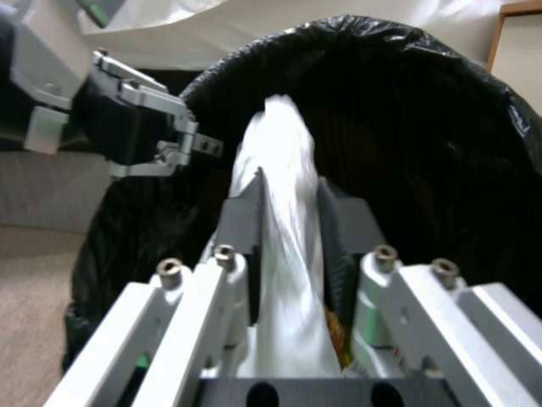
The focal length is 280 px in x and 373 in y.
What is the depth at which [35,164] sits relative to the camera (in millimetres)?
579

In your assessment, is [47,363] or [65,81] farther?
[47,363]

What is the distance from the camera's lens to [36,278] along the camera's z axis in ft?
1.786

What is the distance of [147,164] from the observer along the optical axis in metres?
0.167

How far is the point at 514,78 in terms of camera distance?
578 millimetres

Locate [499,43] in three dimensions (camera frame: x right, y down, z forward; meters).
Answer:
(0.506, -0.268, 0.603)

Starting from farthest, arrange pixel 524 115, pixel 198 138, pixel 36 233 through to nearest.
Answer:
pixel 36 233 > pixel 198 138 > pixel 524 115

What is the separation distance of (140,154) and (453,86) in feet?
0.563

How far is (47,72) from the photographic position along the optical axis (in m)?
0.126

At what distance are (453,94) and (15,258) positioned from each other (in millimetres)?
779

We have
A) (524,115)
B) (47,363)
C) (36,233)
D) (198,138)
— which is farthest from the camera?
(36,233)

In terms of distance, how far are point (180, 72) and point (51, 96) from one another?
0.437 metres

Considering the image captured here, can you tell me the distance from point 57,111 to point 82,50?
1.04 inches

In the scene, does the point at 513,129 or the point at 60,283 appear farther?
the point at 60,283

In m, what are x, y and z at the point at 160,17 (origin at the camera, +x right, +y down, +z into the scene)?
(-0.187, -0.236, 0.459)

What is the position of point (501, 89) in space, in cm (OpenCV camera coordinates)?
(10.6, -4.0, 12.6)

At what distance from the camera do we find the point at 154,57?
0.500 metres

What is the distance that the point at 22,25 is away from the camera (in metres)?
0.118

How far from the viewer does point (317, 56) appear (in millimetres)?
168

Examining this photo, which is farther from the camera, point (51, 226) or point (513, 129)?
point (51, 226)

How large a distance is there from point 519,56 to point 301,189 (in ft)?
2.322

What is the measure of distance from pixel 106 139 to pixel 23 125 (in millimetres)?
35

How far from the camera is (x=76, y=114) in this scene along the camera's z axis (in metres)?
0.149
